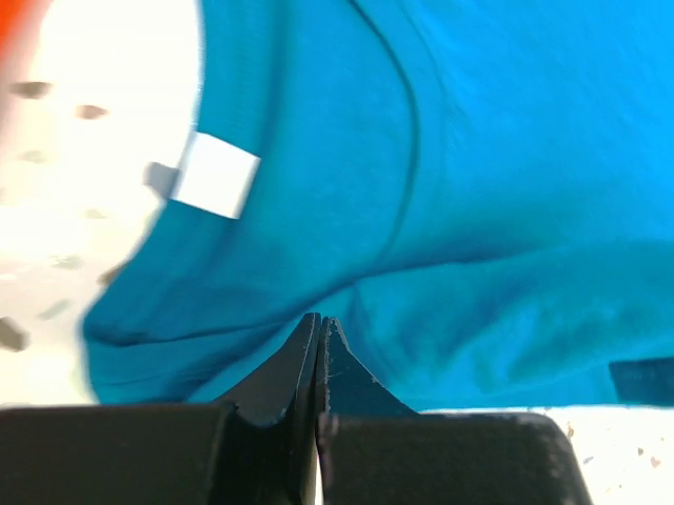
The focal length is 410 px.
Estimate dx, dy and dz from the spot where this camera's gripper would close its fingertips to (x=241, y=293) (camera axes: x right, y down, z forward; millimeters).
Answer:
(-34, -9, 23)

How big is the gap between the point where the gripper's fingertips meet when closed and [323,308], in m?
0.042

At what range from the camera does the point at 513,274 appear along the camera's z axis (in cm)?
21.2

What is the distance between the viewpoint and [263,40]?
147mm

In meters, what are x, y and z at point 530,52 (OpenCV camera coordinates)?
(0.092, -0.101, 0.200)

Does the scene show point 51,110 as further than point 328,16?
No

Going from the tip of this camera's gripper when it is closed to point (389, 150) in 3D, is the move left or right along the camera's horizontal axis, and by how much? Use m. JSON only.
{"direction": "right", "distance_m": 0.028}

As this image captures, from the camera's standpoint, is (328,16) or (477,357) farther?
(477,357)

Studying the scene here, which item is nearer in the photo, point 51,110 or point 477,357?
point 51,110

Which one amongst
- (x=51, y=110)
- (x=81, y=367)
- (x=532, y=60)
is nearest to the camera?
(x=51, y=110)

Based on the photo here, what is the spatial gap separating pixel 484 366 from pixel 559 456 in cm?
19.3

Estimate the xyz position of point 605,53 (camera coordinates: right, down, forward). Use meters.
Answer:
(0.142, -0.111, 0.221)

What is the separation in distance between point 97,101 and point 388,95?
0.110m

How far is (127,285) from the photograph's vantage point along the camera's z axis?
152mm

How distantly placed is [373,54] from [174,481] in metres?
0.171

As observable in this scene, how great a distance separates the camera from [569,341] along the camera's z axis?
20.8 centimetres

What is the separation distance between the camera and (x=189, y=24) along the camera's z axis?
140mm

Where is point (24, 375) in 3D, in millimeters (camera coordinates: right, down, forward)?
(-115, 43, 146)

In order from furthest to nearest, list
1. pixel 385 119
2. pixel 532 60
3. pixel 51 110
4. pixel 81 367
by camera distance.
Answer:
pixel 532 60 > pixel 385 119 > pixel 81 367 > pixel 51 110

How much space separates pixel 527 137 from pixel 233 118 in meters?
0.151

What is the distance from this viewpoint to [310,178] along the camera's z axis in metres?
0.170

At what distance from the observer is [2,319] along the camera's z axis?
5.48 inches

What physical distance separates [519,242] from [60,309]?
8.70 inches

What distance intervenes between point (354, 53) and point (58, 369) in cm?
16.6

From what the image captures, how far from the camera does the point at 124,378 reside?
16.0 cm

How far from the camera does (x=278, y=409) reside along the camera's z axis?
69 millimetres

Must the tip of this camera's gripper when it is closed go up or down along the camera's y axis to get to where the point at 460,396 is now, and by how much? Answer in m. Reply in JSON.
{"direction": "down", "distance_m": 0.050}
